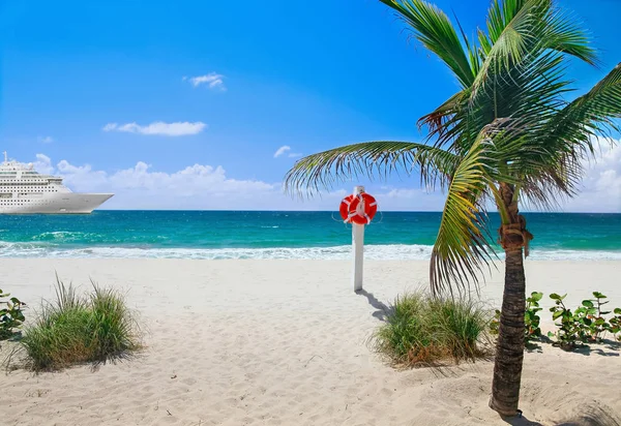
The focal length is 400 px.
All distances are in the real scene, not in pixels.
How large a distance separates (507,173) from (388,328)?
2.24m

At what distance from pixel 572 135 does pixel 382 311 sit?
12.4 ft

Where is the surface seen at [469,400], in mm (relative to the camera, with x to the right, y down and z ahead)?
(1151, 1361, 2934)

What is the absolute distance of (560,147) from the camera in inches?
89.3

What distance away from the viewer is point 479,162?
6.45 feet

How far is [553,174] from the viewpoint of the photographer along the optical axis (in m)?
2.59

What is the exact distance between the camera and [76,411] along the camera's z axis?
2889 millimetres

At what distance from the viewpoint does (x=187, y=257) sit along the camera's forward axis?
1374 centimetres

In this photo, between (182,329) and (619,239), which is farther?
(619,239)

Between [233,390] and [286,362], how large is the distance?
70 centimetres

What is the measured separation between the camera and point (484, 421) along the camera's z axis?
263 centimetres

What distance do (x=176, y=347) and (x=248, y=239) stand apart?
19780mm

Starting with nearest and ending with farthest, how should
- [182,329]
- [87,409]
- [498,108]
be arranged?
[498,108] → [87,409] → [182,329]

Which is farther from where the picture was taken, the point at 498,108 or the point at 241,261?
the point at 241,261

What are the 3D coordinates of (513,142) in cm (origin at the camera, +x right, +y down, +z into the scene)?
(104, -36, 206)

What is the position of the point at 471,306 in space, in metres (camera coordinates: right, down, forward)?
(1.54, 0.90, 3.88)

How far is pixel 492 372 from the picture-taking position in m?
3.32

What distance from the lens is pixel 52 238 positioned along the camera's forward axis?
77.6 ft

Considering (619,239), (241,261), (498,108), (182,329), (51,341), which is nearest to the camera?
(498,108)

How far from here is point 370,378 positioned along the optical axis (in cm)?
341

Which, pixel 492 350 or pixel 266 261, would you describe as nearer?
pixel 492 350

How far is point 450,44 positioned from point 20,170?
67.0m

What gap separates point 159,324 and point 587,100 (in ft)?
15.7
